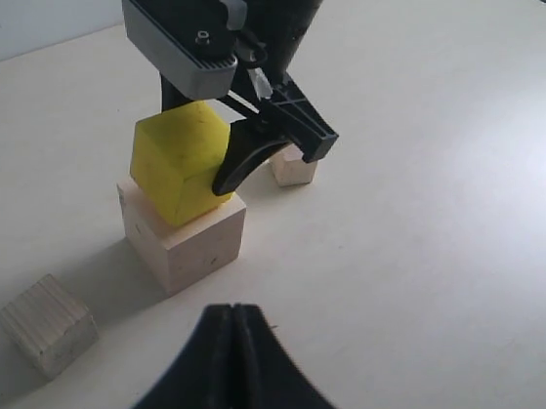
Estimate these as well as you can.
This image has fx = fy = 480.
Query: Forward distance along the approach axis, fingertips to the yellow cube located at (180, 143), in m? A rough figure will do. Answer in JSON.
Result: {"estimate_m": 0.22}
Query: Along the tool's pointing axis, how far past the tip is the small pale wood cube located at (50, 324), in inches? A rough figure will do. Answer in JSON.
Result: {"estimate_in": 8}
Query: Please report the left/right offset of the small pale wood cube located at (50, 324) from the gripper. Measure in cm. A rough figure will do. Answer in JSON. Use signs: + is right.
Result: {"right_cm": -13}
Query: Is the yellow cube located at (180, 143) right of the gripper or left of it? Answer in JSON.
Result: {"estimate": "left"}
